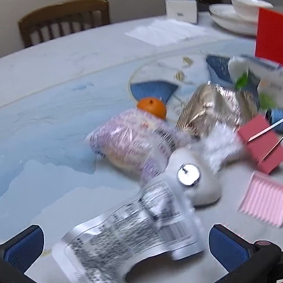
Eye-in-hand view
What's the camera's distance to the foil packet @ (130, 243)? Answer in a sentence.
It's roughly 16.4cm from the lens.

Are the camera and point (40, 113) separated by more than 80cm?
No

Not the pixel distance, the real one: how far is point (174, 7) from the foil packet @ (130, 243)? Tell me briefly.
~66.5cm

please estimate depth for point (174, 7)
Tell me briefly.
Estimated at 64.8cm.

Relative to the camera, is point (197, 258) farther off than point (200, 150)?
No

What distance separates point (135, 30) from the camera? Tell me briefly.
Close to 62.5cm.

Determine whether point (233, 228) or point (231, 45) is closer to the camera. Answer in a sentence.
Point (233, 228) is closer.

